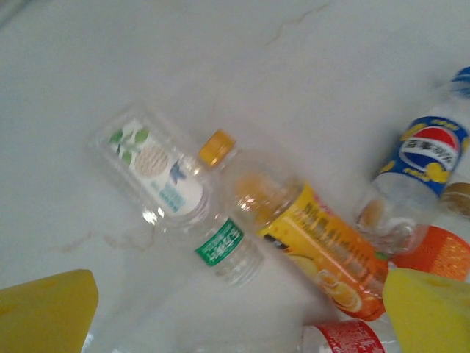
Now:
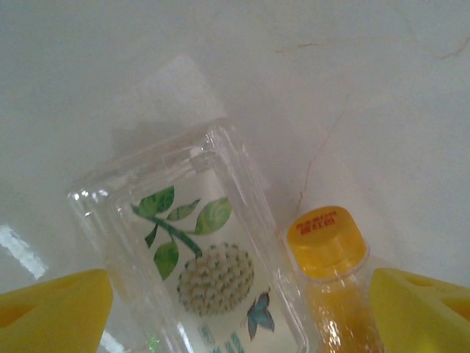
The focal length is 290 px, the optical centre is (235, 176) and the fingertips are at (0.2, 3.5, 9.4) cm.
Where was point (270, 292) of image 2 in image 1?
[178, 163]
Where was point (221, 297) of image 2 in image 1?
[155, 168]
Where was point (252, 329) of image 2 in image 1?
[174, 180]
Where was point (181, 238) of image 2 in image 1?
[130, 148]
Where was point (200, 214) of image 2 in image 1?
[135, 136]
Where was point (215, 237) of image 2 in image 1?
[144, 144]
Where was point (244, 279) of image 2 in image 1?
[162, 159]
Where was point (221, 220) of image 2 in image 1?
[144, 137]
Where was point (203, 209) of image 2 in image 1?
[135, 134]
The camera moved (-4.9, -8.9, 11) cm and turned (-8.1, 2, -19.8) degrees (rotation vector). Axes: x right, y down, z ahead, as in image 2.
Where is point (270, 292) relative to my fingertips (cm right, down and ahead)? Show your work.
Match in image 1: (178, 163)
Lens distortion: small
Corrected for the turn = (178, 163) rotated by (8.1, -2, 19.8) degrees = (181, 101)
Disparity in y = 101 - 292 = -191 px
Pixels from centre = 101 - 176 = -75 px
Depth = (focal length × move down - pixels from centre × move ahead) / disparity = (290 × (-8.9) - (-75) × 11) / (-191) = (-2581 - (-825)) / (-191) = -1756 / (-191) = 9.2 cm
Right of the camera = (x - centre x) × depth / focal length = (270 - 235) × 9.2 / 290 = 1.1 cm
Down from the camera = (y - centre y) × depth / focal length = (292 - 176) × 9.2 / 290 = 3.7 cm
Offset = (right, down, depth) - fingertips = (1.1, 3.7, 9.2) - (0.2, 3.5, 9.4) = (0.9, 0.2, -0.2) cm
Is that point where the fingertips would close? yes
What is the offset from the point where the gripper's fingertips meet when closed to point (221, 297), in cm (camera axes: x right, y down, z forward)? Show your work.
Match in image 1: (155, 168)
Lens distortion: small
Corrected for the turn = (155, 168) rotated by (8.1, -2, 19.8) degrees = (157, 98)
Disparity in y = 98 - 297 = -199 px
Pixels from centre = 98 - 176 = -78 px
Depth = (focal length × move down - pixels from centre × move ahead) / disparity = (290 × (-8.9) - (-78) × 11) / (-199) = (-2581 - (-858)) / (-199) = -1723 / (-199) = 8.7 cm
Right of the camera = (x - centre x) × depth / focal length = (221 - 235) × 8.7 / 290 = -0.4 cm
Down from the camera = (y - centre y) × depth / focal length = (297 - 176) × 8.7 / 290 = 3.6 cm
Offset = (right, down, depth) - fingertips = (-0.4, 3.6, 8.7) - (0.2, 3.5, 9.4) = (-0.6, 0.1, -0.7) cm
Is that point where the fingertips would close? yes
